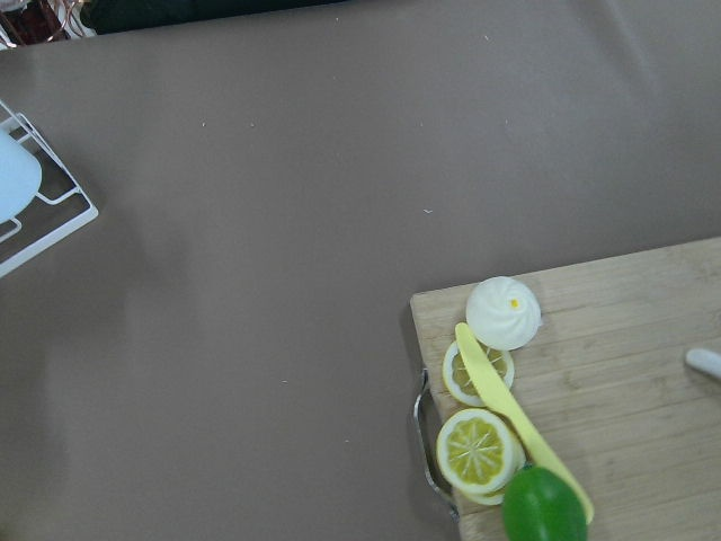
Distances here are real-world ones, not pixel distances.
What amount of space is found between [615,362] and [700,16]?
0.449 metres

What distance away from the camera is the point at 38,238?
436 mm

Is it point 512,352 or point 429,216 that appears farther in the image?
point 429,216

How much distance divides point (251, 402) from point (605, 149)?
417mm

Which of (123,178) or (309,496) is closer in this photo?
(309,496)

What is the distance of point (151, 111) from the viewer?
48.5 centimetres

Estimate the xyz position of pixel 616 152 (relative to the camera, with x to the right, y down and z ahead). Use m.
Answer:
(0.257, -0.122, 0.526)

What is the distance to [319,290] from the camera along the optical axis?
44.6 cm

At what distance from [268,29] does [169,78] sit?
11.2 cm

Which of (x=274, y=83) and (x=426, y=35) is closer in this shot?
(x=274, y=83)

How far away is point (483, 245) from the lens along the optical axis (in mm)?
477

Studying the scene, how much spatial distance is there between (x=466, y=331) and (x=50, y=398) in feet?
1.045

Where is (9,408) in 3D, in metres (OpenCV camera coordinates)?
(-0.263, 0.101, 0.390)

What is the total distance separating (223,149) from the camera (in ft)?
1.575

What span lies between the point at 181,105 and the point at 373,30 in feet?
0.689

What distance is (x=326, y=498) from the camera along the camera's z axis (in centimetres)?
39.1

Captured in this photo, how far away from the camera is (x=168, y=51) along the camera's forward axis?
0.508m

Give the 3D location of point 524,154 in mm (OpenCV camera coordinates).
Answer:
(160, -116, 513)

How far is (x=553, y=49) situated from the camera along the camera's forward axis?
0.561 m

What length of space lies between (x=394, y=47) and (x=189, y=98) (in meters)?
0.212

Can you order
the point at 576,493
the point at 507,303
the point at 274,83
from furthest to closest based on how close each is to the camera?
the point at 274,83 > the point at 507,303 > the point at 576,493

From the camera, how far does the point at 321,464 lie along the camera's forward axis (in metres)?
0.399

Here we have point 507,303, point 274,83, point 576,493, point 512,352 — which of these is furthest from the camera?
point 274,83
